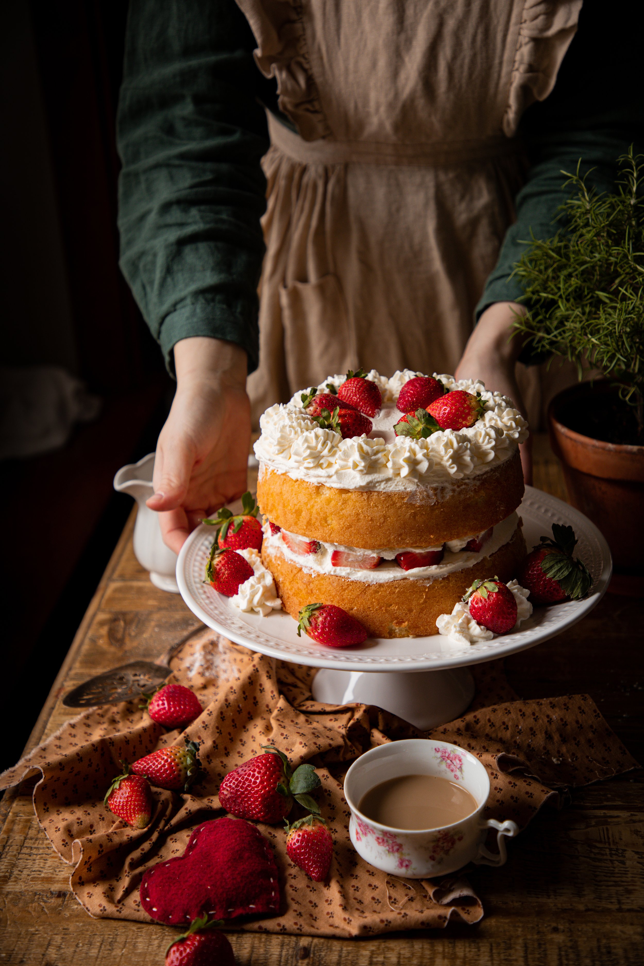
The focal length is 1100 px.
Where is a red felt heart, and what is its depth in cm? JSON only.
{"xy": [214, 876], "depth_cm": 62.4}
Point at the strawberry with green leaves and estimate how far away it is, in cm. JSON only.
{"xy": [268, 787], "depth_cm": 67.0}
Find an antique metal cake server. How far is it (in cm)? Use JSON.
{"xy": [124, 680], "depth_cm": 79.5}
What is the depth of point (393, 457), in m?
0.709
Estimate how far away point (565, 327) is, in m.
0.820
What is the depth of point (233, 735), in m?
0.743
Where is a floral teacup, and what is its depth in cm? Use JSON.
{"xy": [424, 840], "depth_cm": 60.4}
